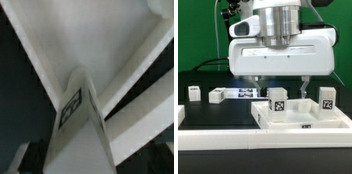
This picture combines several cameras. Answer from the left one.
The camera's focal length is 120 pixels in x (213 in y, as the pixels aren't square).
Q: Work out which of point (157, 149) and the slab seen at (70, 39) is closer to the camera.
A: The nearer one is point (157, 149).
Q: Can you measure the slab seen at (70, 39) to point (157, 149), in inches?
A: The distance is about 4.3 in.
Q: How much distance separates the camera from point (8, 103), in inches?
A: Depth: 6.2 in.
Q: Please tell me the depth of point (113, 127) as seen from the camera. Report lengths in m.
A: Roughly 0.152 m.
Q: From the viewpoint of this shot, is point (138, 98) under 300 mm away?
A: yes
